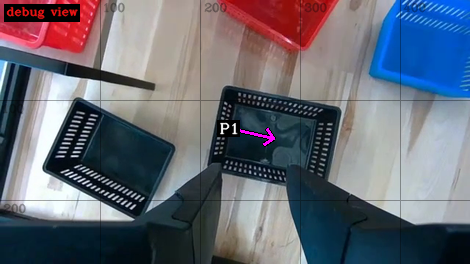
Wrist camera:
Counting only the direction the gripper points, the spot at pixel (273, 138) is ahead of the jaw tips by twenty-four centimetres.
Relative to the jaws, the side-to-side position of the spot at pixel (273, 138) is five centimetres right.
